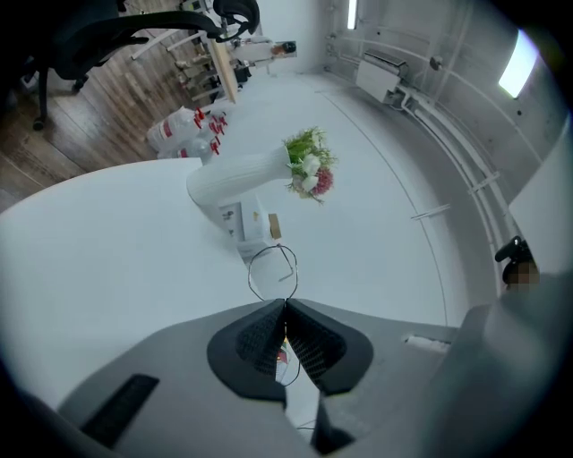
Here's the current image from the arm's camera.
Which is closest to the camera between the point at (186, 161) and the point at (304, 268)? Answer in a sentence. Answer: For the point at (186, 161) versus the point at (304, 268), closer to the camera is the point at (186, 161).
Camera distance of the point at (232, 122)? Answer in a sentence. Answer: The range from the camera to the point at (232, 122) is 1713 millimetres.
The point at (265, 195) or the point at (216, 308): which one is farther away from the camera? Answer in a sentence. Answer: Of the point at (265, 195) and the point at (216, 308), the camera is farther from the point at (265, 195).
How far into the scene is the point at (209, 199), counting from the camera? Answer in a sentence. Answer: Looking through the camera, the point at (209, 199) is about 309 millimetres away.
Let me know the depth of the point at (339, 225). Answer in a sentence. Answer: In this image, the depth of the point at (339, 225) is roughly 1025 millimetres.
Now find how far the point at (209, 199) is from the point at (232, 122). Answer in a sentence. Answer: The actual distance between the point at (232, 122) and the point at (209, 199) is close to 2234 millimetres.
